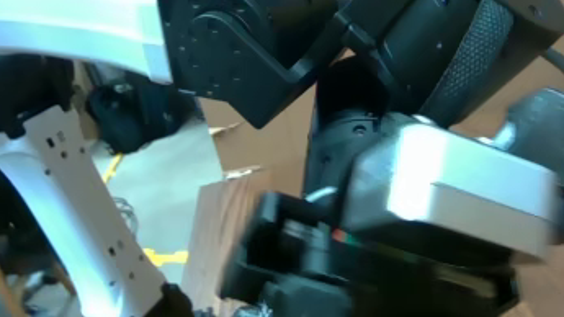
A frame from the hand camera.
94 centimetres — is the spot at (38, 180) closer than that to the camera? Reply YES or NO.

YES.

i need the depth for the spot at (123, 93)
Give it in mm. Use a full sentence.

In camera coordinates, the spot at (123, 93) has a depth of 3700 millimetres.

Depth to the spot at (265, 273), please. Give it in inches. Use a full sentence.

Looking through the camera, the spot at (265, 273) is about 7.1 inches away.

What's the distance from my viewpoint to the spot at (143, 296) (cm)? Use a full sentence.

The spot at (143, 296) sits 47.9 centimetres from the camera.

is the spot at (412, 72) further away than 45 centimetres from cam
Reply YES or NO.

NO.

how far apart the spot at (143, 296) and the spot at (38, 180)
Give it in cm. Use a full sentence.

The segment joining the spot at (143, 296) and the spot at (38, 180) has a length of 13.8 centimetres.

